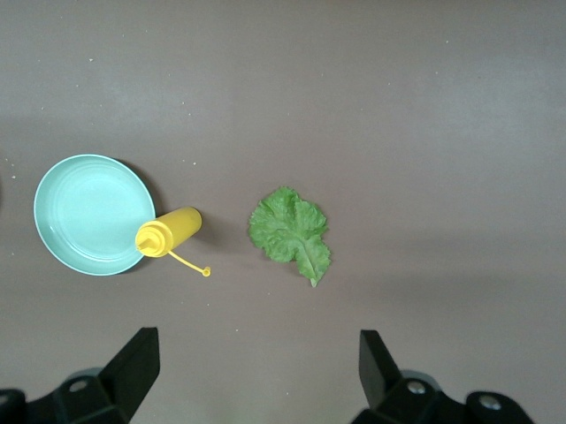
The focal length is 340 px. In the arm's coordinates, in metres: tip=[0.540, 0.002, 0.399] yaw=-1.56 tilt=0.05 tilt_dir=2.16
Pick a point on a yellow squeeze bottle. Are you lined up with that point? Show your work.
Yellow squeeze bottle: at (164, 233)
Where the gripper would land: (285, 216)
Gap right in the picture ≈ -0.145 m
Gap up in the picture ≈ 0.002 m
Picture right, in the arm's axes = (cos(yaw), sin(yaw)) = (cos(-1.56), sin(-1.56)) = (0.011, -1.000)
Picture up, in the arm's axes = (-sin(yaw), cos(yaw)) = (1.000, 0.011)
Move = gap right × picture right + gap up × picture up = -0.145 × (0.011, -1.000) + 0.002 × (1.000, 0.011) = (0.000, 0.145) m
Goal = tip + move = (0.540, 0.002) + (0.000, 0.145) = (0.540, 0.147) m
Distance to move = √(0.000² + 0.145²) = 0.145 m
Lined up (within 0.02 m)? 0.145 ≥ 0.02, so no
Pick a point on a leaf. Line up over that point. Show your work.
Leaf: at (287, 225)
Where the gripper would land: (285, 216)
Gap right in the picture ≈ 0.003 m
Gap up in the picture ≈ -0.014 m
Picture right, in the arm's axes = (cos(yaw), sin(yaw)) = (cos(-1.56), sin(-1.56)) = (0.011, -1.000)
Picture up, in the arm's axes = (-sin(yaw), cos(yaw)) = (1.000, 0.011)
Move = gap right × picture right + gap up × picture up = 0.003 × (0.011, -1.000) + (-0.014) × (1.000, 0.011) = (-0.014, -0.003) m
Goal = tip + move = (0.540, 0.002) + (-0.014, -0.003) = (0.526, -0.001) m
Distance to move = √((-0.014)² + (-0.003)²) = 0.014 m
Lined up before moving (within 0.02 m)? 0.014 < 0.02, so yes
